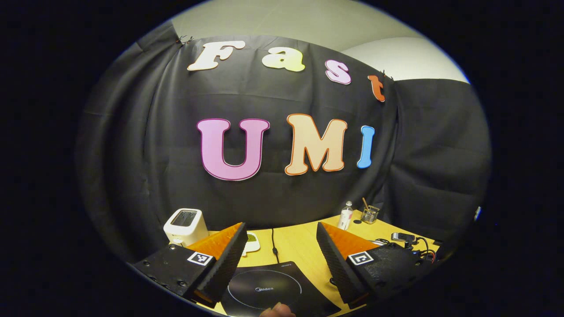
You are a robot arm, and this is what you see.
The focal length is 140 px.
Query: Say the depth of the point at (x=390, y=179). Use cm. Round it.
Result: approximately 87 cm
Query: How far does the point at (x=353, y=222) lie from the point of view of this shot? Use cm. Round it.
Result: approximately 67 cm
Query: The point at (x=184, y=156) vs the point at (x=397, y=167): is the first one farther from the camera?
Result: nope
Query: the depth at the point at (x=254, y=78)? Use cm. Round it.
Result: approximately 52 cm
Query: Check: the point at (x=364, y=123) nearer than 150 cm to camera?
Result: yep
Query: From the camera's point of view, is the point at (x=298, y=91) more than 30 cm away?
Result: yep
